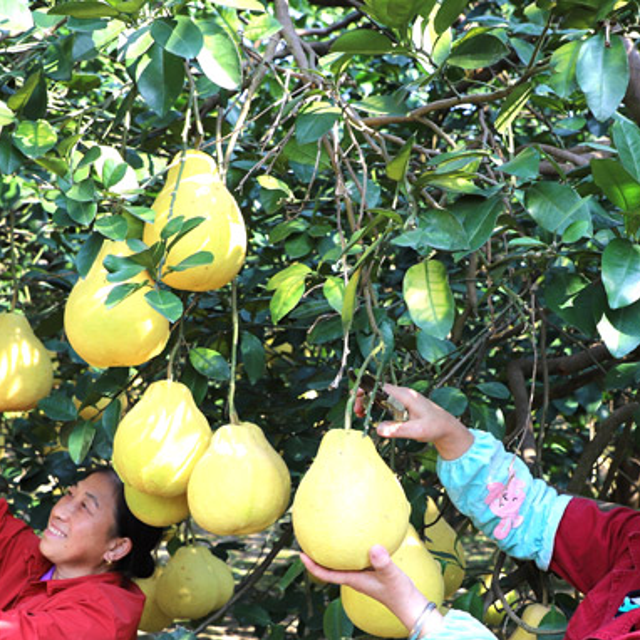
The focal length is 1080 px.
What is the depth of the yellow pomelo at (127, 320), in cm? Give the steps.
Endpoints: (114, 241), (114, 367)
True size ~ 19.2 cm
Size in the image = 367 - 241 = 126 px
Distance from the camera = focal length * true size / size in the image = 1080 * 19.2 / 126 = 164.6 cm
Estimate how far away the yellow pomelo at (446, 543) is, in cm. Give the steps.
Endpoints: (428, 501), (459, 588)
True size ~ 19.7 cm
Size in the image = sqrt((459 - 428)**2 + (588 - 501)**2) = 92 px
Distance from the camera = focal length * true size / size in the image = 1080 * 19.7 / 92 = 231.3 cm
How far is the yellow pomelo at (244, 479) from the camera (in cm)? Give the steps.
Endpoints: (239, 422), (238, 535)
True size ~ 17.6 cm
Size in the image = sqrt((239 - 238)**2 + (535 - 422)**2) = 113 px
Distance from the camera = focal length * true size / size in the image = 1080 * 17.6 / 113 = 168.2 cm
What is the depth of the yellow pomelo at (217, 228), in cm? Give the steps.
Endpoints: (194, 150), (194, 292)
True size ~ 20.5 cm
Size in the image = 292 - 150 = 142 px
Distance from the camera = focal length * true size / size in the image = 1080 * 20.5 / 142 = 155.9 cm
